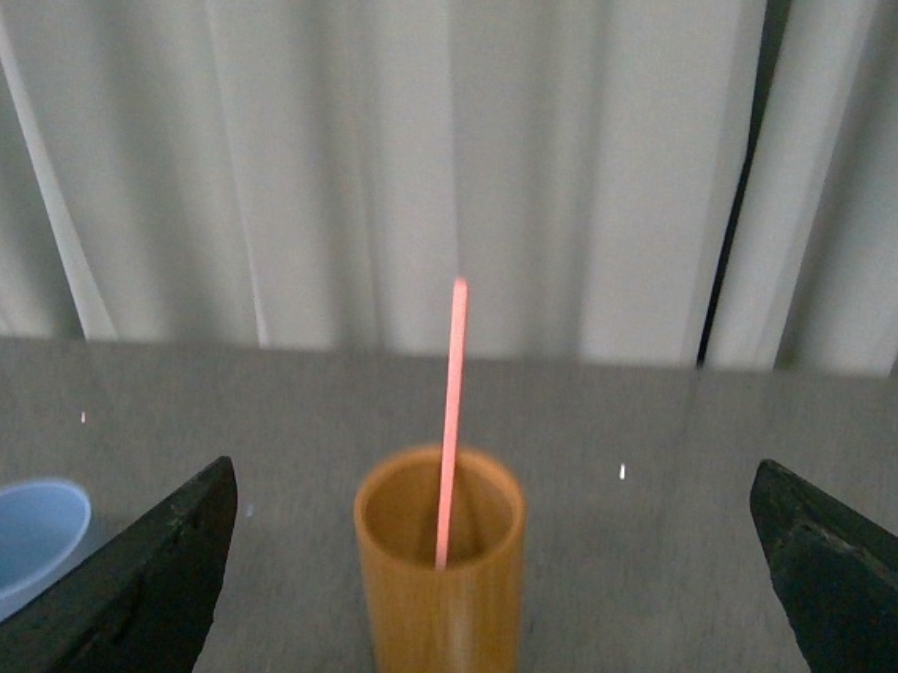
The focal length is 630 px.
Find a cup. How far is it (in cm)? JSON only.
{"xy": [445, 626], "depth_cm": 27.5}
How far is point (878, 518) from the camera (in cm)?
45.0
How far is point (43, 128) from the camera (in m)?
0.560
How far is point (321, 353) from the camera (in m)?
0.659
